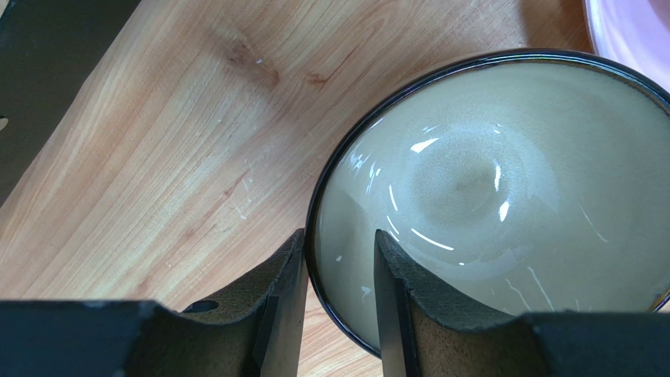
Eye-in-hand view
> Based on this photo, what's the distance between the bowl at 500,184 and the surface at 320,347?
0.159 m
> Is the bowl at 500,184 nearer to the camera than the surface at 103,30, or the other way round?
The surface at 103,30
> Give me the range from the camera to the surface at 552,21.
0.145 m
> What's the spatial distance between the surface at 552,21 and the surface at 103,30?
0.173 m
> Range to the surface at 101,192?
0.198 m
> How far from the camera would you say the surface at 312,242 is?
0.129 m
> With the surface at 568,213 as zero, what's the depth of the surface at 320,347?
0.092 m
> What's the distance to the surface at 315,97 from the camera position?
0.166 m
